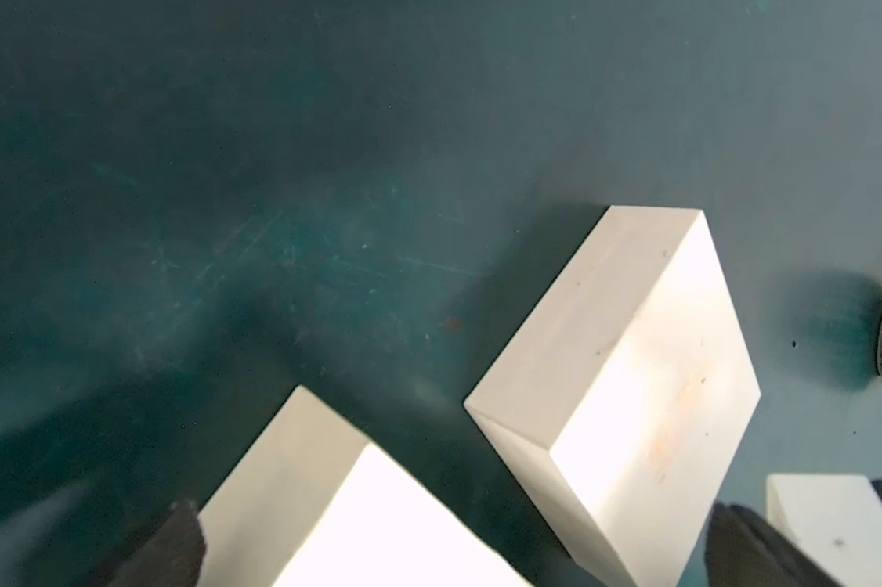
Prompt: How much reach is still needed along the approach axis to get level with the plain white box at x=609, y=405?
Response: 48mm

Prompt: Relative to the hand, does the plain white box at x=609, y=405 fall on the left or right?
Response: right

